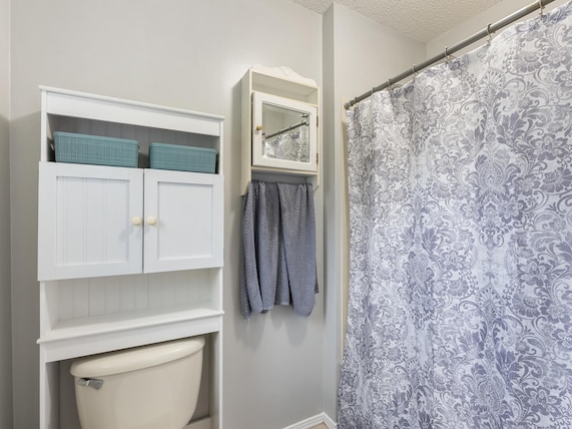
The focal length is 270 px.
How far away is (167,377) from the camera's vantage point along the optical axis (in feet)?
3.49

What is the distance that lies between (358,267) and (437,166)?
64cm

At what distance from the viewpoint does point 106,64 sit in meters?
1.18

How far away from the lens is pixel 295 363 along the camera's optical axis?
1586mm

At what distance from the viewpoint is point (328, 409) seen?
164 centimetres

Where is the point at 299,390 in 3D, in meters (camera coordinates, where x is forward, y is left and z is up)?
(1.60, -0.08, -1.03)

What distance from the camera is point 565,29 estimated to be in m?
0.78

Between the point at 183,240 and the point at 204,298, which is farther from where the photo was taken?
the point at 204,298

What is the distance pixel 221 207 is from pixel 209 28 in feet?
3.09

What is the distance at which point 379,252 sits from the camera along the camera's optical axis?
4.41 ft

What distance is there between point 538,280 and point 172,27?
1755 mm

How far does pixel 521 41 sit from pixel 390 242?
0.84 metres

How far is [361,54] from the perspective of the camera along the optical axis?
5.51ft

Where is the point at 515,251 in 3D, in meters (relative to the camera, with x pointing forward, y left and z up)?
(0.88, -0.73, -0.12)

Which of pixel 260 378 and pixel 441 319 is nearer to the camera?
pixel 441 319

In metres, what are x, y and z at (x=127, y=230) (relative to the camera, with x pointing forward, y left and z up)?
(1.01, 0.59, -0.06)

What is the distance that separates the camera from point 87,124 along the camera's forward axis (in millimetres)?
1122

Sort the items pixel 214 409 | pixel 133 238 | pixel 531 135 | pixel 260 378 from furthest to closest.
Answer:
pixel 260 378
pixel 214 409
pixel 133 238
pixel 531 135

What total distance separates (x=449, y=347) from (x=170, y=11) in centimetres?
190

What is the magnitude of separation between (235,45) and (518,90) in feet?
4.09

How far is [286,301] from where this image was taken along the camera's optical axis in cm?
146

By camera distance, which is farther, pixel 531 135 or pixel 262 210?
pixel 262 210

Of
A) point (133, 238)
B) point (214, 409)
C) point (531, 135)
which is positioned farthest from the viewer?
point (214, 409)
